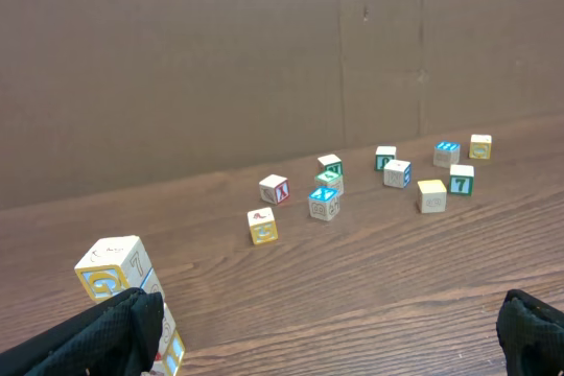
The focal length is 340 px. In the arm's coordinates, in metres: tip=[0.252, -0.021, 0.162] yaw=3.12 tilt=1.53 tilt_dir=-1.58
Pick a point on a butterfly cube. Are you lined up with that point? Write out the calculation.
Butterfly cube: at (323, 197)
Where the gripper would land if it went straight down: below the picture
Gap right in the picture ≈ -0.006 m
Gap up in the picture ≈ 0.310 m
Picture right, in the arm's axes = (cos(yaw), sin(yaw)) = (cos(3.12), sin(3.12)) = (-1.000, 0.022)
Picture up, in the arm's axes = (-sin(yaw), cos(yaw)) = (-0.022, -1.000)
Move = gap right * picture right + gap up * picture up = -0.006 * (-1.000, 0.022) + 0.310 * (-0.022, -1.000) = (-0.001, -0.310) m
Target = tip + move = (0.252, -0.021) + (-0.001, -0.310) = (0.251, -0.331) m
Length of the move = sqrt((-0.001)^2 + (-0.310)^2) = 0.310 m
Lined up (within 0.02 m)? 0.310 >= 0.02, so no
